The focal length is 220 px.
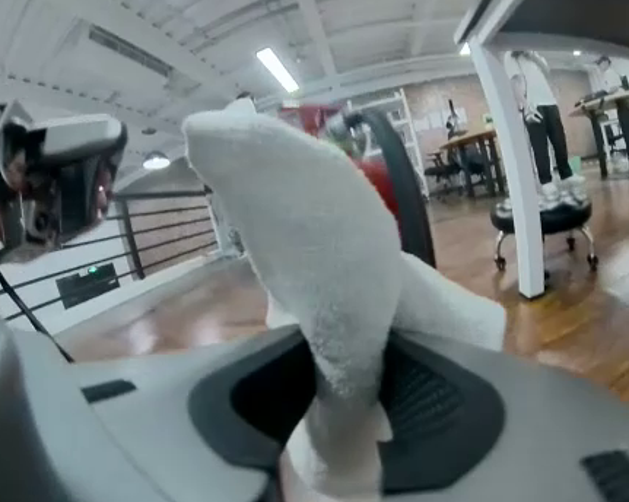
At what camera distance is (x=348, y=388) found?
8.9cm

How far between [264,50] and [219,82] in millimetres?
1416

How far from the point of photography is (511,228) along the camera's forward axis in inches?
18.87

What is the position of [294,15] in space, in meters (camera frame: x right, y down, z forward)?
(-0.404, -2.947, 1.885)

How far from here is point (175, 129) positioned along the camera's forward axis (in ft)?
13.238

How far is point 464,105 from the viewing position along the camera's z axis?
3.022 m

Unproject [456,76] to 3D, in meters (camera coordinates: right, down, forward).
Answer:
(2.694, -3.362, 2.898)

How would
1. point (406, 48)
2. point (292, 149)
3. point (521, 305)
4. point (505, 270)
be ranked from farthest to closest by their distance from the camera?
1. point (406, 48)
2. point (505, 270)
3. point (521, 305)
4. point (292, 149)

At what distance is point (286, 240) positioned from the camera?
0.069 metres

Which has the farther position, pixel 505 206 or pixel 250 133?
pixel 505 206

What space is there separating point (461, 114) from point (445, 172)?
181.2 cm

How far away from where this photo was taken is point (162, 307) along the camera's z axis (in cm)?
133.7

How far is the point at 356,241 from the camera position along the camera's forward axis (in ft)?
0.218

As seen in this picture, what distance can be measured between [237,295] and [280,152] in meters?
1.278

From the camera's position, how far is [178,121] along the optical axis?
395.0cm

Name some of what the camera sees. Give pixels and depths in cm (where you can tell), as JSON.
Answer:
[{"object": "black railing", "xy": [162, 234]}, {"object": "cloth", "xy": [310, 250], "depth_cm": 6.9}, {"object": "red extinguisher", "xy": [381, 178]}]

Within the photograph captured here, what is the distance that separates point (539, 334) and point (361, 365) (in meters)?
0.530

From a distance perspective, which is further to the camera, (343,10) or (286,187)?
(343,10)
